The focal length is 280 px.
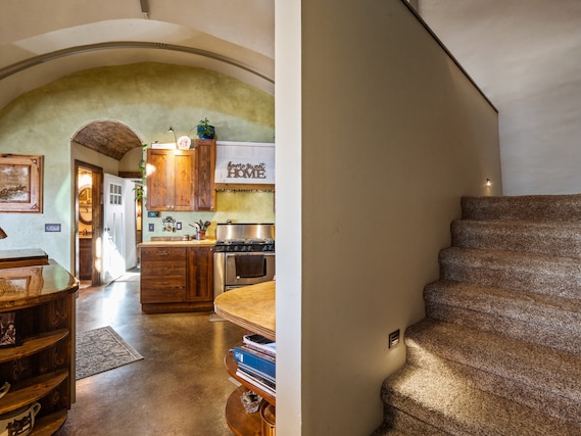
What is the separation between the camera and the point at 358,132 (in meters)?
1.27

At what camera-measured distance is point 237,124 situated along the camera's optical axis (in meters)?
4.91

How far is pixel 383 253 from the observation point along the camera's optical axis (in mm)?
1448

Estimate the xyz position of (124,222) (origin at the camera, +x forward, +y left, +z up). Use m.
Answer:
(6.47, 3.91, -0.10)

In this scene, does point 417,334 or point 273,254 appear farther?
point 273,254

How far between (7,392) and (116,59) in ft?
15.8

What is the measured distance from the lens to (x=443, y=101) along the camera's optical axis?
84.4 inches

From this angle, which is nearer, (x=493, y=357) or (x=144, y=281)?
(x=493, y=357)

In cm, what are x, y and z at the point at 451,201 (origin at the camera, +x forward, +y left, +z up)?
(234, -133, 13)

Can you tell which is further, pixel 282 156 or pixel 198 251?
pixel 198 251

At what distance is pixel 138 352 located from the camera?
2842 mm

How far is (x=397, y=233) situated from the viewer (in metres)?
1.57

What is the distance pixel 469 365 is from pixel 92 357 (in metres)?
3.20

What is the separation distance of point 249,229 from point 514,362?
12.9 ft

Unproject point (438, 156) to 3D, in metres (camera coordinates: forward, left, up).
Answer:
(2.06, -1.07, 0.45)

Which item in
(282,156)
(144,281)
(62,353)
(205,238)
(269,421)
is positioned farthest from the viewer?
(205,238)

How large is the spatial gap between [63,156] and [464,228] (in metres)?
5.69

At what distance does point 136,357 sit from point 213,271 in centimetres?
150

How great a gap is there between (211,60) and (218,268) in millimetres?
3371

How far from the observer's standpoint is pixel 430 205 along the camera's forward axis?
1965 millimetres

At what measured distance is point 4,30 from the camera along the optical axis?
3.04 m

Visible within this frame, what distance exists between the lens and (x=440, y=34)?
401cm

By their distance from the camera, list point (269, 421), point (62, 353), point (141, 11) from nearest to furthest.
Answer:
point (269, 421), point (62, 353), point (141, 11)
